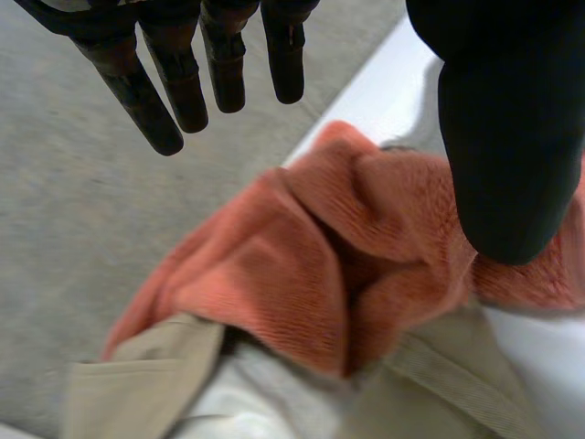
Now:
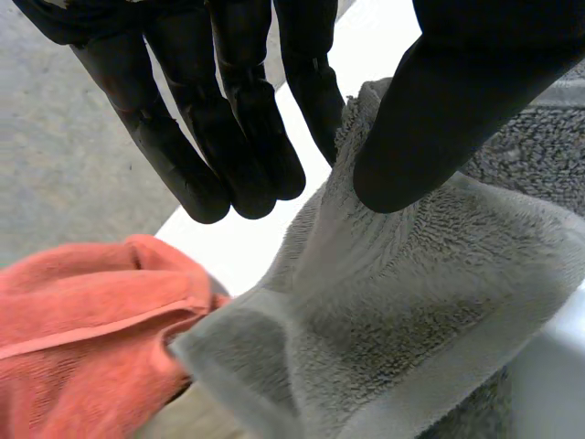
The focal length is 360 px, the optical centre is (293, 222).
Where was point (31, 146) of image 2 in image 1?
[68, 149]
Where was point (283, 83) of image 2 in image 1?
[348, 82]
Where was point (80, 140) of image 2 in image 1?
[124, 143]
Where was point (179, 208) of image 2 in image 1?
hidden
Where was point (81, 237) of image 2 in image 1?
[120, 261]
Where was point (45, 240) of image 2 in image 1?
[76, 266]
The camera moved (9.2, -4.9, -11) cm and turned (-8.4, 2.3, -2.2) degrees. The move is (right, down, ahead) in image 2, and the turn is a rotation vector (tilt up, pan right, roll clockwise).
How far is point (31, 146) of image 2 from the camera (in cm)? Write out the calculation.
In image 1: (68, 149)
Lens distortion: small
Without the rotation = (68, 149) rotated by (8.4, -2.3, 2.2) degrees = (41, 79)
Shift in y = 79 - 146 = -67 px
Pixels from centre = 79 - 222 = -143 px
Depth = (focal length * move down - pixels from centre * move ahead) / shift = (360 * (-4.9) - (-143) * (-11)) / (-67) = (-1764 - 1573) / (-67) = -3337 / (-67) = 49.8 cm
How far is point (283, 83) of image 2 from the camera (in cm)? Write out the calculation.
In image 1: (348, 82)
Lens distortion: small
Without the rotation = (348, 82) rotated by (8.4, -2.3, 2.2) degrees = (343, 20)
Shift in y = 20 - 83 = -63 px
Pixels from centre = 20 - 222 = -202 px
Depth = (focal length * move down - pixels from centre * move ahead) / shift = (360 * (-4.9) - (-202) * (-11)) / (-63) = (-1764 - 2222) / (-63) = -3986 / (-63) = 63.3 cm
